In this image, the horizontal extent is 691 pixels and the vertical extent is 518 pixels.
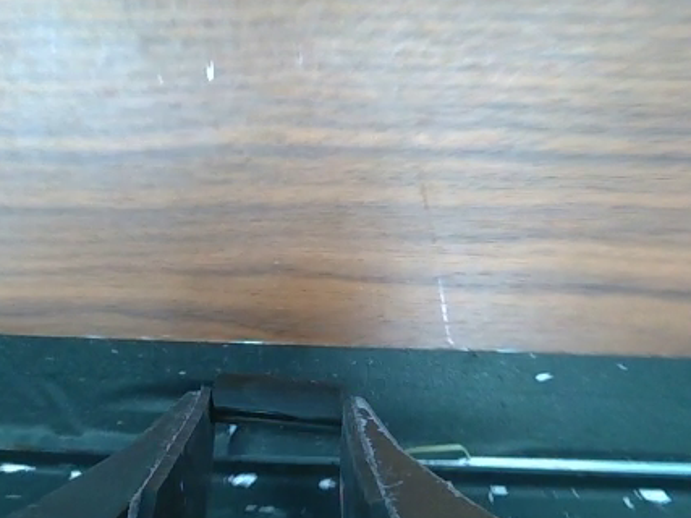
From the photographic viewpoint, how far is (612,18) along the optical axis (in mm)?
167

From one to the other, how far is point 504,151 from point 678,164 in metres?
0.045

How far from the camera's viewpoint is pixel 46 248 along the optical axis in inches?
6.59

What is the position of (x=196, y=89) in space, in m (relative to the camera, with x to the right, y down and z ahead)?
(-0.039, -0.043, 0.165)

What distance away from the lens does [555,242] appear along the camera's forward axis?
0.170 meters

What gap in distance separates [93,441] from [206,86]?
0.339 ft

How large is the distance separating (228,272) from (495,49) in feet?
0.293

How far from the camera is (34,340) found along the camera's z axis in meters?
0.170

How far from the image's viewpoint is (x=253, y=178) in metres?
0.167

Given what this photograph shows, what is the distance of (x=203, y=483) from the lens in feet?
0.423

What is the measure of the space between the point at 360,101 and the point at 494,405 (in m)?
0.093

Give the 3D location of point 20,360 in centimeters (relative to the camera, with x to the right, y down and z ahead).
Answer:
(-9.2, 2.8, 17.1)

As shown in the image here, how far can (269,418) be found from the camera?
14.7cm

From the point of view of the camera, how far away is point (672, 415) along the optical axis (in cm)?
18.0

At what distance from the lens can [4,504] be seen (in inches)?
6.67

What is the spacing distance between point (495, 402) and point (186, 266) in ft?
0.314

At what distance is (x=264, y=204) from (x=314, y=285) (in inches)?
0.99

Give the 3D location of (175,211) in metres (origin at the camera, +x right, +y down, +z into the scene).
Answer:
(-0.045, -0.013, 0.167)
